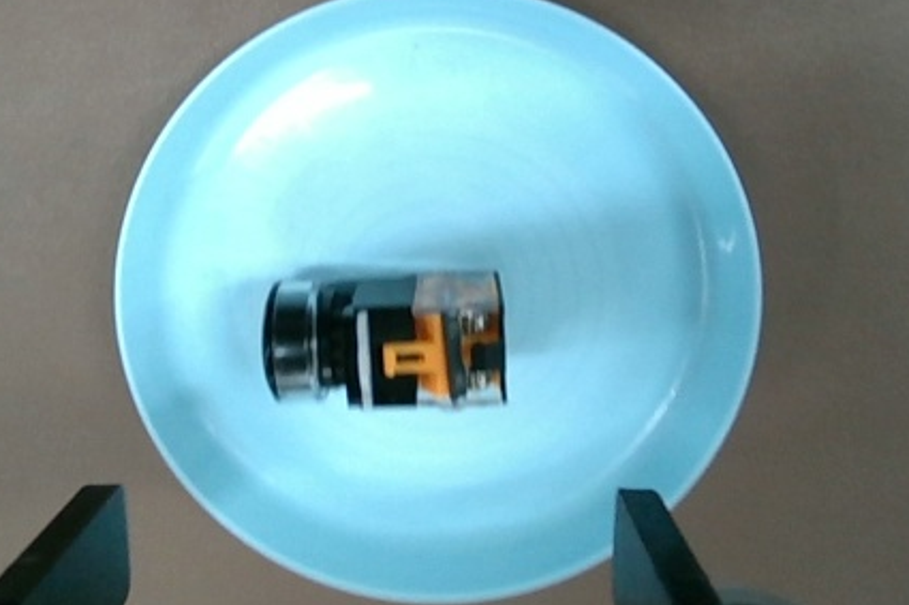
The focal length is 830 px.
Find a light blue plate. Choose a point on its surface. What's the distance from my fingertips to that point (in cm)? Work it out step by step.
Where the fingertips would meet: pixel (369, 534), depth ≈ 16.4 cm
Light blue plate: pixel (422, 125), depth ≈ 23.9 cm
Ahead = object depth − fingertip depth = 23.9 − 16.4 = 7.5 cm
Right of the fingertips ≈ 1.1 cm
Down from the fingertips ≈ -9.0 cm
Straight-line distance = √(ahead² + right² + down²) = √(7.5² + 1.1² + (-9.0)²) = 11.8 cm
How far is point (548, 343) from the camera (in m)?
0.254
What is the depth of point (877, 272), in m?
0.251
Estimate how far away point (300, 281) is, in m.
0.241
